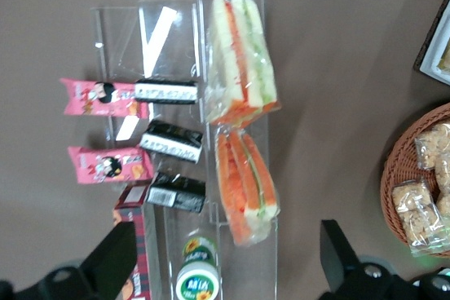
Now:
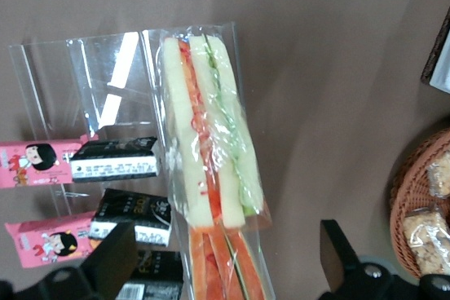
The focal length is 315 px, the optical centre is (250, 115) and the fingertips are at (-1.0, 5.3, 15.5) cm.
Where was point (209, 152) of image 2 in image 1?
[242, 63]
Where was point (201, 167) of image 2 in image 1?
[237, 69]
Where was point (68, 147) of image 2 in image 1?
[126, 86]
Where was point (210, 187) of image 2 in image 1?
[242, 80]
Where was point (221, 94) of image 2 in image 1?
[252, 33]
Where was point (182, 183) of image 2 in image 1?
[223, 75]
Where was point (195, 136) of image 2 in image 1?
[233, 53]
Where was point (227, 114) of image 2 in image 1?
[256, 44]
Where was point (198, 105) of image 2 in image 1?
[236, 37]
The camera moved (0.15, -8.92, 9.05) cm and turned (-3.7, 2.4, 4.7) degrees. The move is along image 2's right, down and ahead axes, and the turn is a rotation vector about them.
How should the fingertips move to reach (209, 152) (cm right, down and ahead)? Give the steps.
Match in image 1: (242, 63)
Lens distortion: small
With the camera's turn undone = (242, 63) rotated by (3.7, -2.4, -4.7) degrees = (223, 43)
Shift in y = 43 − 152 = -109 px
Pixels from centre = 43 − 115 = -72 px
Depth = (focal length × move down − pixels from centre × move ahead) / shift = (315 × (-8.92) − (-72) × 9.05) / (-109) = (-2809.8 − (-651.6)) / (-109) = -2158.2 / (-109) = 19.8 cm
Right of the camera = (x − centre x) × depth / focal length = (209 − 250) × 19.8 / 315 = -2.6 cm
Down from the camera = (y − centre y) × depth / focal length = (152 − 115) × 19.8 / 315 = 2.3 cm
Offset = (right, down, depth) − fingertips = (-2.6, 2.3, 19.8) − (-1.0, 5.3, 15.5) = (-1.6, -3.0, 4.3) cm
If I closed now, would that point be between the fingertips? no
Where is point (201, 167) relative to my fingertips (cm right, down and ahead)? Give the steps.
Match in image 1: (237, 69)
Lens distortion: small
With the camera's turn undone = (237, 69) rotated by (3.7, -2.4, -4.7) degrees = (219, 50)
Shift in y = 50 − 167 = -117 px
Pixels from centre = 50 − 115 = -65 px
Depth = (focal length × move down − pixels from centre × move ahead) / shift = (315 × (-8.92) − (-65) × 9.05) / (-117) = (-2809.8 − (-588.25)) / (-117) = -2221.55 / (-117) = 19.0 cm
Right of the camera = (x − centre x) × depth / focal length = (201 − 250) × 19.0 / 315 = -3.0 cm
Down from the camera = (y − centre y) × depth / focal length = (167 − 115) × 19.0 / 315 = 3.1 cm
Offset = (right, down, depth) − fingertips = (-3.0, 3.1, 19.0) − (-1.0, 5.3, 15.5) = (-2.0, -2.2, 3.5) cm
If I closed now, would that point be between the fingertips? no
